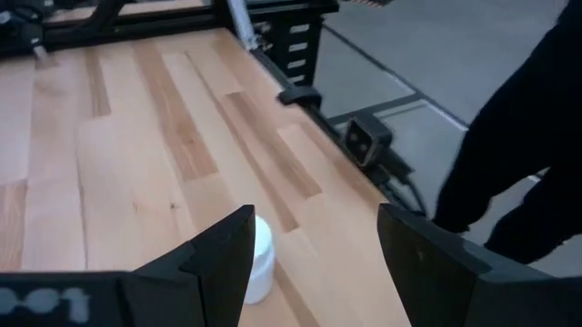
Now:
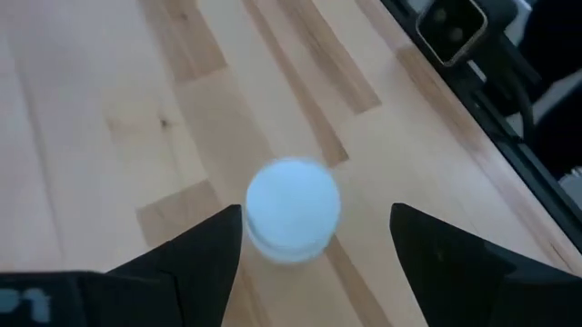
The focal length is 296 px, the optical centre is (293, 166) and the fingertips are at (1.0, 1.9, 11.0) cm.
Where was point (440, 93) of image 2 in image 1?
[362, 183]
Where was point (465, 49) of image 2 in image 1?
[369, 156]
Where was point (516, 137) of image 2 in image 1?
[415, 210]
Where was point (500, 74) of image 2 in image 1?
[396, 171]
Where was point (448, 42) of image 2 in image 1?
[360, 152]
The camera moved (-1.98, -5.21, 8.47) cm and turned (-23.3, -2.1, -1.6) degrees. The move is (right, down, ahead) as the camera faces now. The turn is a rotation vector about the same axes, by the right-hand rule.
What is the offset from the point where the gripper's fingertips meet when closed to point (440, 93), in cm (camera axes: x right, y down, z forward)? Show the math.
Match in image 1: (362, 183)
Lens distortion: small
Without the rotation = (362, 183) rotated by (23.3, 2.1, 1.6) degrees = (380, 60)
Parallax in x = 380 − 440 = -60 px
Pixels from centre = 380 − 293 = 87 px
Depth = (focal length × move right − pixels from centre × move ahead) ÷ parallax = (296 × (-1.98) − 87 × 8.47) ÷ (-60) = (-586.08 − 736.89) ÷ (-60) = -1322.97 ÷ (-60) = 22.0 cm
Right of the camera ≈ 11.1 cm
Down from the camera ≈ -5.5 cm
Offset = (right, down, depth) − fingertips = (11.1, -5.5, 22.0) − (1.0, 1.9, 11.0) = (10.1, -7.4, 11.0) cm
Between the fingers? no
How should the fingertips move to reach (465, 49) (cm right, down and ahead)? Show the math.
Match in image 1: (369, 156)
Lens distortion: small
Without the rotation = (369, 156) rotated by (23.3, 2.1, 1.6) degrees = (391, 28)
Parallax in x = 391 − 465 = -74 px
Pixels from centre = 391 − 293 = 98 px
Depth = (focal length × move right − pixels from centre × move ahead) ÷ parallax = (296 × (-1.98) − 98 × 8.47) ÷ (-74) = (-586.08 − 830.06) ÷ (-74) = -1416.14 ÷ (-74) = 19.1 cm
Right of the camera ≈ 11.2 cm
Down from the camera ≈ -7.7 cm
Offset = (right, down, depth) − fingertips = (11.2, -7.7, 19.1) − (1.0, 1.9, 11.0) = (10.2, -9.6, 8.1) cm
Between the fingers? no
